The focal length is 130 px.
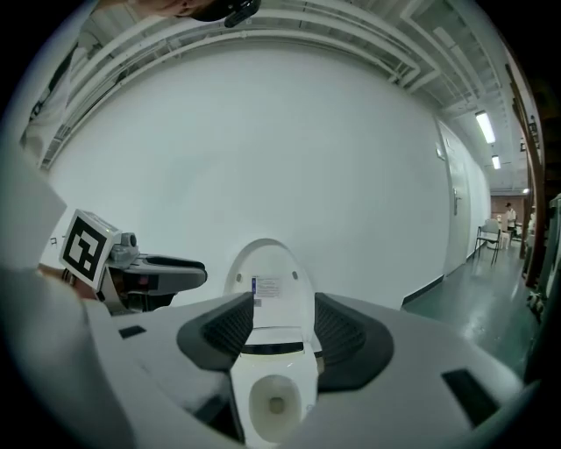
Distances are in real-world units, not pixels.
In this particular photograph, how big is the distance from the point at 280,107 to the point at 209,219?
0.751 meters

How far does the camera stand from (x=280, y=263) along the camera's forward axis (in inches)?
24.20

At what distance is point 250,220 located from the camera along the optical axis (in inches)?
25.54

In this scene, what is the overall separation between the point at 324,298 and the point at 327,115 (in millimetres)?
953

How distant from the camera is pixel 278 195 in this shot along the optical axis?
0.656 m

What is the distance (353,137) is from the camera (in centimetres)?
67.7

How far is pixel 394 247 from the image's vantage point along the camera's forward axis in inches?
30.09

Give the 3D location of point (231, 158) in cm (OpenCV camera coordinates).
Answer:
(-26.2, -35.3, 61.8)

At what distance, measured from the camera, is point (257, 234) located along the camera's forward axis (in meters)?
0.655

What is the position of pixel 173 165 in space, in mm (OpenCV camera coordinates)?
(-614, -344, 582)

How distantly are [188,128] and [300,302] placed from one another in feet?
3.709

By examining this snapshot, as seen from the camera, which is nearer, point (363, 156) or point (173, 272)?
point (173, 272)

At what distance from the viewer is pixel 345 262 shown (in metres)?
0.725

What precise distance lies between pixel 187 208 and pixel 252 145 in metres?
0.477

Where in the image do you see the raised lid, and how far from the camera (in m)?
(267,281), 0.601 m

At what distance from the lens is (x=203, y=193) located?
24.26 inches

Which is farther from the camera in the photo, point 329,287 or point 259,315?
point 329,287

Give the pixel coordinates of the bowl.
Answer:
(276, 399)

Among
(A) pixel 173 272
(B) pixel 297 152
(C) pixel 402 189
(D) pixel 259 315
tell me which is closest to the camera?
(A) pixel 173 272
